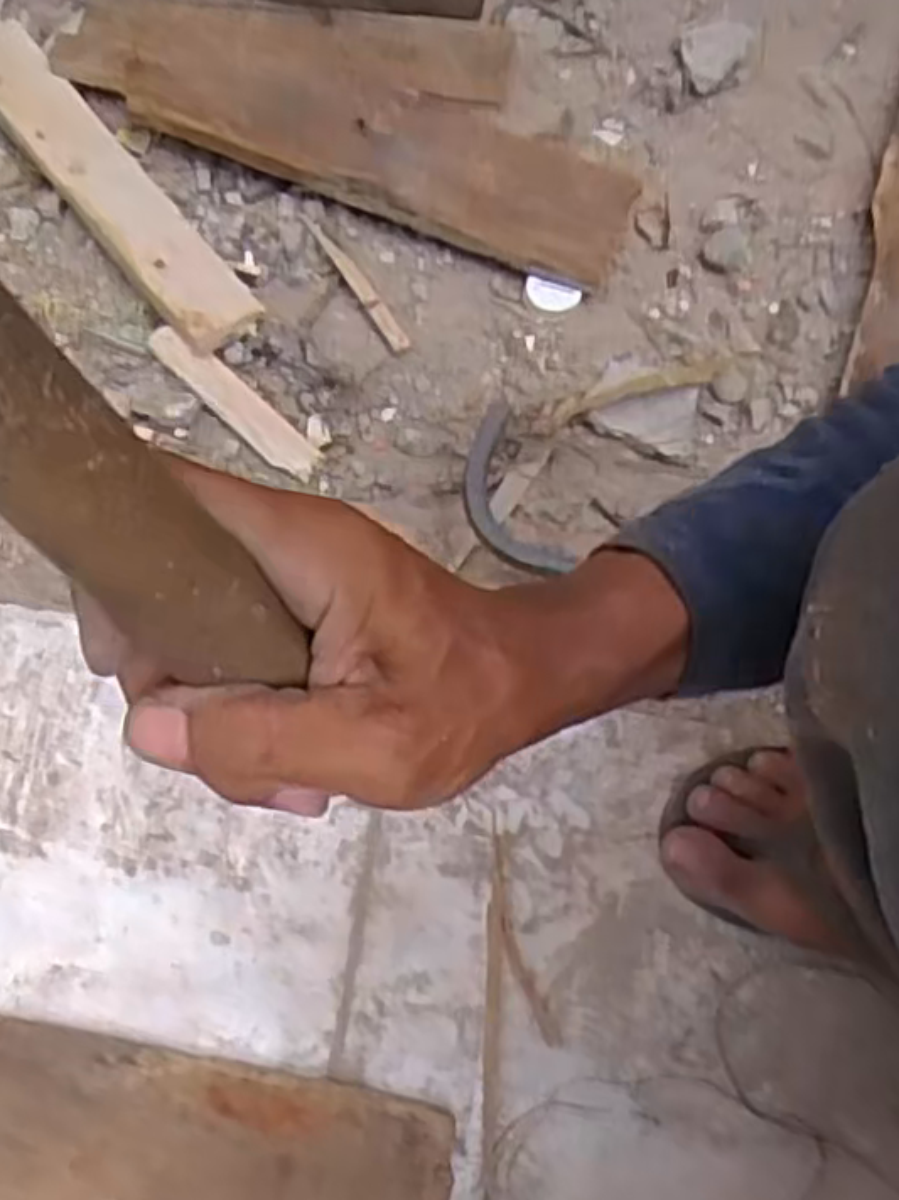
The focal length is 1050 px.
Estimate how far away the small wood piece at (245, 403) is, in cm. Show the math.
Endpoints: (154, 330), (312, 474)
Physical span ≈ 14.5 cm
Apparent span = sqrt((312 - 154)^2 + (474 - 330)^2) = 214 px
Depth = focal length * physical span / apparent span = 1050 * 14.5 / 214 = 71.1 cm
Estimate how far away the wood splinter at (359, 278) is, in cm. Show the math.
Endpoints: (308, 216), (401, 353)
Physical span ≈ 12.0 cm
Apparent span = sqrt((401 - 308)^2 + (353 - 216)^2) = 166 px
Depth = focal length * physical span / apparent span = 1050 * 12.0 / 166 = 75.9 cm
